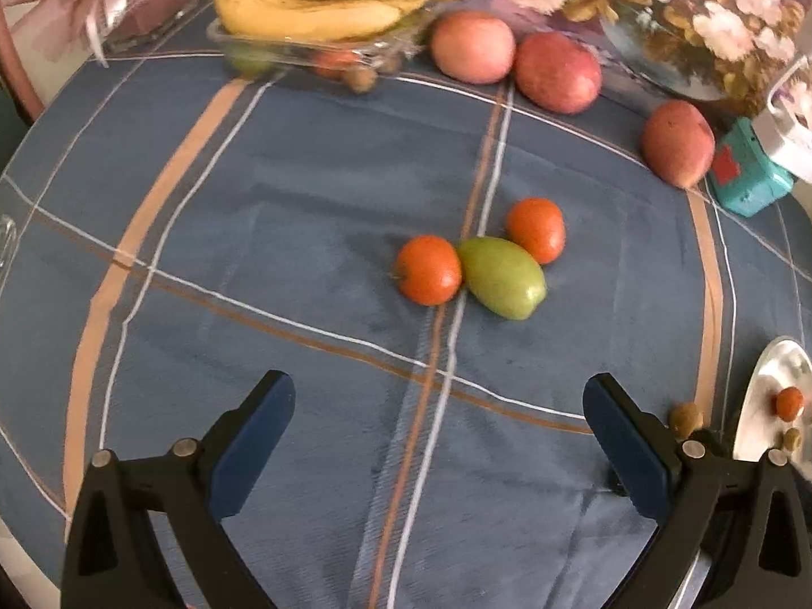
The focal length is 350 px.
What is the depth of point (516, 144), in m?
0.248
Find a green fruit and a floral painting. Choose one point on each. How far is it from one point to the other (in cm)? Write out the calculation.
Green fruit: at (504, 274), depth ≈ 17.6 cm
Floral painting: at (680, 26), depth ≈ 21.1 cm
Offset across the image ≈ 31.1 cm
Depth offset = 21.1 - 17.6 = 3.5 cm
Total distance = sqrt(offset across the image^2 + depth offset^2) = sqrt(31.1^2 + 3.5^2) = 31.3 cm
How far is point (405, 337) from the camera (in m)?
0.185
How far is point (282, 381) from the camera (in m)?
0.092
